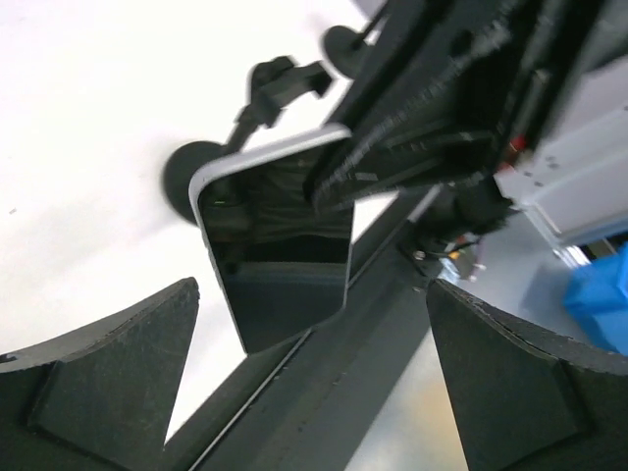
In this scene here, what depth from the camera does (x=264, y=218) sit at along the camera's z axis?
6.63 inches

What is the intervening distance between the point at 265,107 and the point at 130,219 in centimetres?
21.2

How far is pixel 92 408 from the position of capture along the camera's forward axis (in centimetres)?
7.9

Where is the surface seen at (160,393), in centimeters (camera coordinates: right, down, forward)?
(-4.6, 4.5, 11.2)

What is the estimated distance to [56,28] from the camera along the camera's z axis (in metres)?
0.43

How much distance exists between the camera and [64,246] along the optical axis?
366 millimetres

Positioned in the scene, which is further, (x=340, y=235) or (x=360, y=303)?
(x=360, y=303)

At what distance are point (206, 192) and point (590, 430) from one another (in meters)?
0.13

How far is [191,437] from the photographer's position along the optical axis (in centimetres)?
36.7

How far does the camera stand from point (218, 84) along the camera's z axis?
1.711 feet

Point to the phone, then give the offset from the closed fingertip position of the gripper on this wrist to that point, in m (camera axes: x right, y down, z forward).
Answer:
(281, 245), offset (-0.015, -0.015, 0.036)

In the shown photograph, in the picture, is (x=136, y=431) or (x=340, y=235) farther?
(x=340, y=235)

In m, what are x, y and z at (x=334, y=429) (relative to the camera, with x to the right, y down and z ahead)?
(0.020, 0.213, 0.436)

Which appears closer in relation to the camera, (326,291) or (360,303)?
(326,291)

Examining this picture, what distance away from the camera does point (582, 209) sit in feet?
2.56

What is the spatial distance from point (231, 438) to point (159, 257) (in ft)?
0.65

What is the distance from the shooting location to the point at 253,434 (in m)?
0.39

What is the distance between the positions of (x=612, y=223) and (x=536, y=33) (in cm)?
81.8
